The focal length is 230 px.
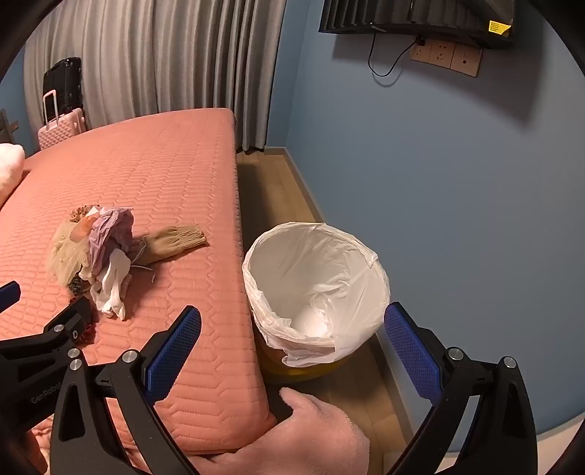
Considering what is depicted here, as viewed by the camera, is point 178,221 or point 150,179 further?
point 150,179

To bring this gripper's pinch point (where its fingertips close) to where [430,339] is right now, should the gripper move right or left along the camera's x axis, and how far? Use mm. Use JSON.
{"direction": "right", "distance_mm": 56}

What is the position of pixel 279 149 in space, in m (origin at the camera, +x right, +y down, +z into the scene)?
(-0.114, -0.805, 1.789)

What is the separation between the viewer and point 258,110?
1551 millimetres

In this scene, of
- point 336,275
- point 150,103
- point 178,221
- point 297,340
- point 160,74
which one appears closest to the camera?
point 297,340

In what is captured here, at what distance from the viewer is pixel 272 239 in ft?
1.36

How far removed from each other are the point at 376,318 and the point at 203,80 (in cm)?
170.4

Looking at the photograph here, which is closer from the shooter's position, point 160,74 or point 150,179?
point 150,179

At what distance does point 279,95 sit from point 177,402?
6.033 feet

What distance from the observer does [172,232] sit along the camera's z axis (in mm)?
361

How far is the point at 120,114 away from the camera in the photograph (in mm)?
1128

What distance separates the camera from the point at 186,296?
12.30 inches

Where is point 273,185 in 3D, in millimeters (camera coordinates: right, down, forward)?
(-132, -398, 1483)

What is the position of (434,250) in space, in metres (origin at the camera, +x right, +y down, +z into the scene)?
(0.381, 0.016, 0.527)

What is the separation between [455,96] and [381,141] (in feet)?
1.10

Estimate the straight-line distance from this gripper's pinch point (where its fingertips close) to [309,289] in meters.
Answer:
0.42

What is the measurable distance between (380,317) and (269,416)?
22.6 cm

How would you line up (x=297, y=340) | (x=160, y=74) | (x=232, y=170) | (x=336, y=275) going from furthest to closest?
(x=160, y=74) → (x=232, y=170) → (x=336, y=275) → (x=297, y=340)

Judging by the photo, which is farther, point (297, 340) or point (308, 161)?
point (308, 161)

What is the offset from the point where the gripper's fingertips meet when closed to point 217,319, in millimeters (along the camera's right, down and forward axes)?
(-110, 71, 172)

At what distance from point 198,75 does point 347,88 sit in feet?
3.62

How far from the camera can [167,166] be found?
560 millimetres

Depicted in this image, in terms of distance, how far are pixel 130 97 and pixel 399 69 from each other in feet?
5.58

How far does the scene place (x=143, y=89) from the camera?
1076mm

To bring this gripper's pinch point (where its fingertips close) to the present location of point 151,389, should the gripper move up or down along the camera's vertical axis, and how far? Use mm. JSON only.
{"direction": "down", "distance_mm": 22}

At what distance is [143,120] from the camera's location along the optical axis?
2.947 feet

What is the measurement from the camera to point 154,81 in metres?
1.10
